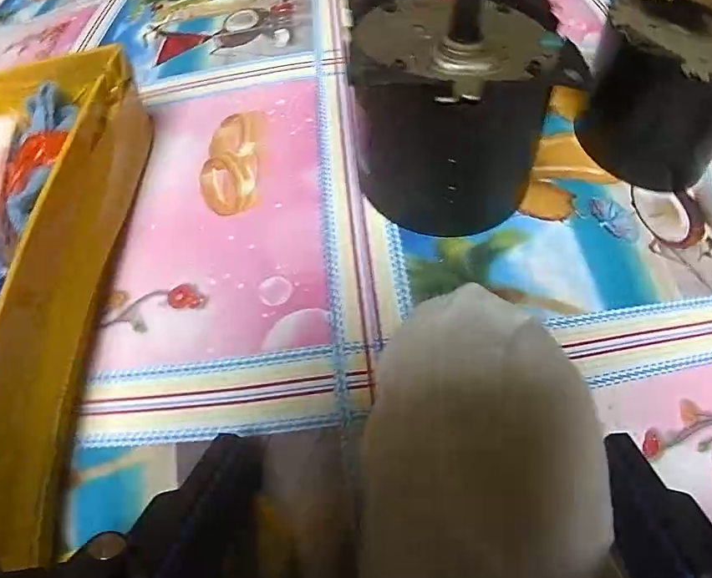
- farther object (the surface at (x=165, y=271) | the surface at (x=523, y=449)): The surface at (x=165, y=271).
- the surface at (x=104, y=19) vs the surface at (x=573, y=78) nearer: The surface at (x=573, y=78).
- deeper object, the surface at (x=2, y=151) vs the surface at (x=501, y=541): The surface at (x=2, y=151).
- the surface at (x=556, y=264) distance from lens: 145 mm.
